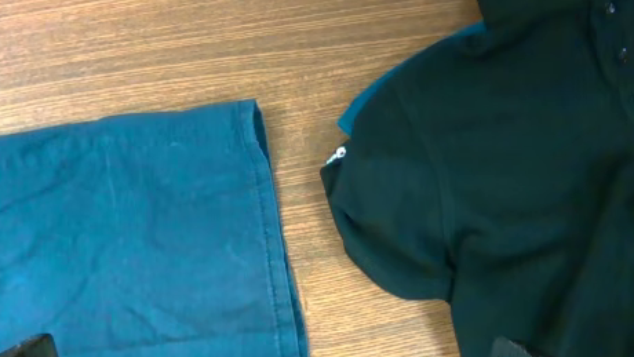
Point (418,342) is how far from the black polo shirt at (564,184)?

14.8 centimeters

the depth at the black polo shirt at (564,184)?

31.8 centimeters

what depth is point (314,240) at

31.6 centimeters

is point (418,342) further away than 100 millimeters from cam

yes

